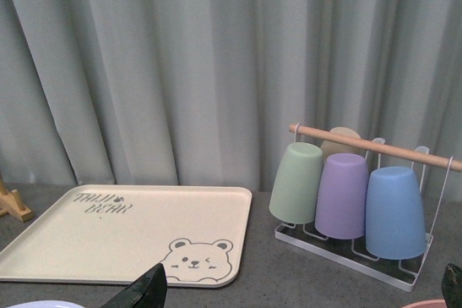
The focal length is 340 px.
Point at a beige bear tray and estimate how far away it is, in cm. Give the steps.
Location: (104, 234)
Edge pixels: (21, 233), (243, 237)
Apparent size = sqrt((243 - 21)^2 + (237 - 233)^2) = 222 px
Actual size: about 38.5 cm
Distance = focal length * actual size / apparent size = 340 * 38.5 / 222 = 59.0 cm
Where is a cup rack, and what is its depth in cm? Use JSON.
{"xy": [400, 273], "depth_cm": 48.7}
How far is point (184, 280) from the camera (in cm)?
48.6
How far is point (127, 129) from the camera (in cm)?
63.8
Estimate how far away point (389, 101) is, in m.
0.640
